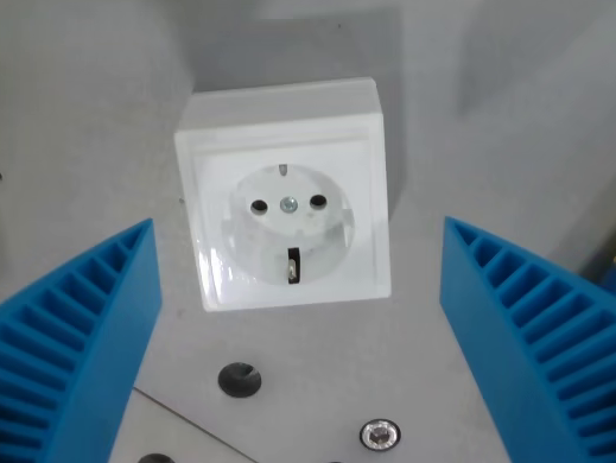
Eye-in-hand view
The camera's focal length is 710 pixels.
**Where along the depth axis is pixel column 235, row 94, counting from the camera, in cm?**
24.2 cm

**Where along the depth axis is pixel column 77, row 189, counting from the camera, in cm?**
26.4 cm

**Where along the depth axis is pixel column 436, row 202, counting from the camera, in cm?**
26.5 cm

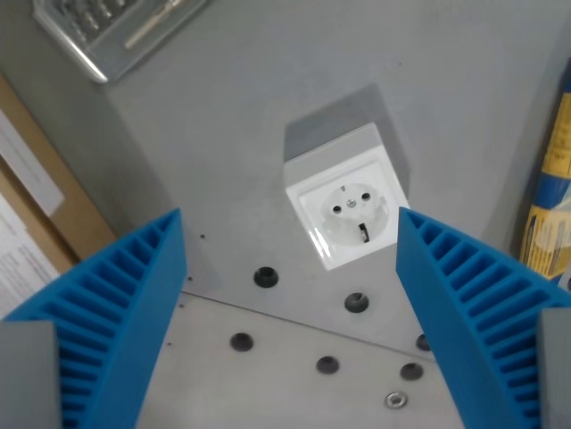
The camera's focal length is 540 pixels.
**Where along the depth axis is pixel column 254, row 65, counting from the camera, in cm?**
32.8 cm

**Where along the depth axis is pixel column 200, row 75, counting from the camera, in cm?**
33.1 cm

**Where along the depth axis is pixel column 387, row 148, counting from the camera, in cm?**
34.9 cm

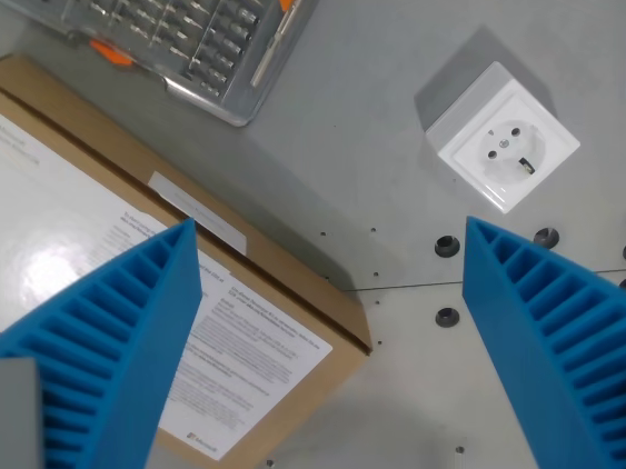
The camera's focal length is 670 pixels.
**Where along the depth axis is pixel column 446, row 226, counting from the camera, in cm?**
47.6 cm

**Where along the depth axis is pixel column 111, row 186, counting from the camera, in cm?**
40.0 cm

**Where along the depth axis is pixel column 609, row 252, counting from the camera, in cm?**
48.3 cm

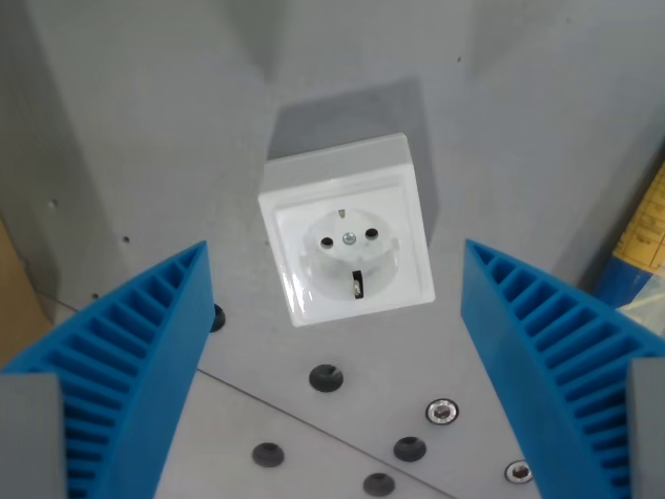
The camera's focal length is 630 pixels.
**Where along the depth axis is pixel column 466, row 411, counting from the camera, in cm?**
34.0 cm

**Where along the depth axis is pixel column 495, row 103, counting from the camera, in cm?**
27.5 cm

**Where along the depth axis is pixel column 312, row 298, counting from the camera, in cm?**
26.2 cm

